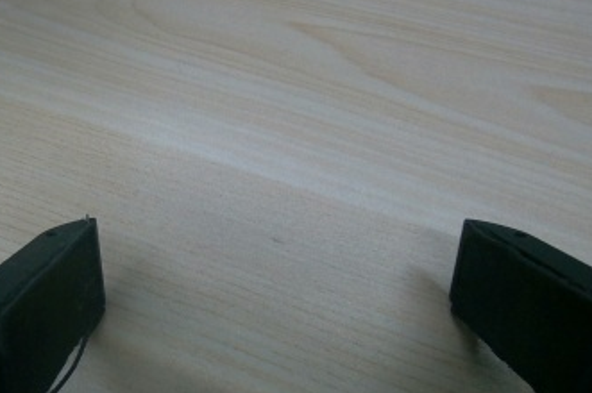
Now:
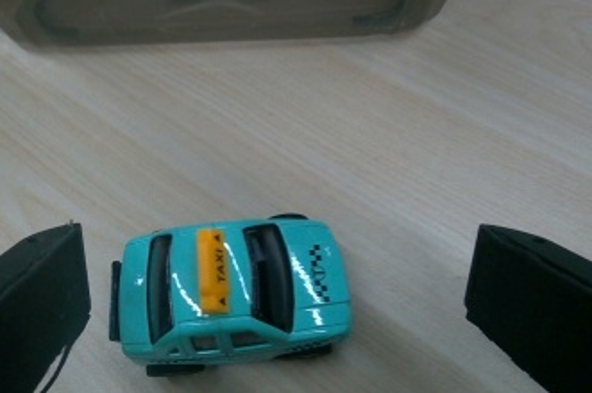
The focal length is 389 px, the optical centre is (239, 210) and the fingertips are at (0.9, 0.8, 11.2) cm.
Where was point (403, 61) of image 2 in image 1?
out of view
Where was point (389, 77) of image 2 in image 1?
out of view
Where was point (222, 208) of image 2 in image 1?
out of view
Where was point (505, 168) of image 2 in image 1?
[28, 139]
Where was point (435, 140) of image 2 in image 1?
out of view
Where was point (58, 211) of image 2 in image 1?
out of view
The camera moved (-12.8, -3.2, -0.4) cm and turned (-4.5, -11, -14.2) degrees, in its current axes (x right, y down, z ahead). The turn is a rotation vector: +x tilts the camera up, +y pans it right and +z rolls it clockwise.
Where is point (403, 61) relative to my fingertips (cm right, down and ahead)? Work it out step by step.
In image 1: out of view, so can't triangulate
Depth ≈ 15.8 cm
Right of the camera = (x - centre x) * depth / focal length = (403 - 239) * 15.8 / 389 = 6.7 cm
Down from the camera = (y - centre y) * depth / focal length = (61 - 210) * 15.8 / 389 = -6.1 cm
Offset = (right, down, depth) - fingertips = (6.7, -6.1, 15.8) - (0.9, 0.8, 11.2) = (5.8, -6.9, 4.6) cm
Between the fingers? no
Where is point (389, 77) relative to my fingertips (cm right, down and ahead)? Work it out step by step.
In image 1: out of view, so can't triangulate
Depth ≈ 15.5 cm
Right of the camera = (x - centre x) * depth / focal length = (389 - 239) * 15.5 / 389 = 6.0 cm
Down from the camera = (y - centre y) * depth / focal length = (77 - 210) * 15.5 / 389 = -5.3 cm
Offset = (right, down, depth) - fingertips = (6.0, -5.3, 15.5) - (0.9, 0.8, 11.2) = (5.1, -6.1, 4.3) cm
Between the fingers? no
